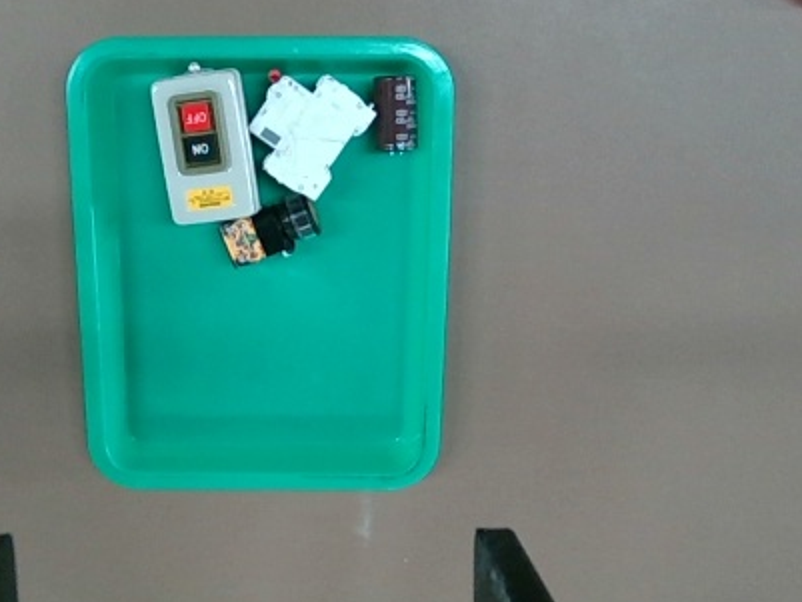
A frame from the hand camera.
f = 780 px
Verify: TCP axis passes within 0.04 metres of the green tray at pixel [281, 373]. no
Question for the scene: gripper goes 0.9 metres ahead in its facing direction — is the green tray still beyond it? no
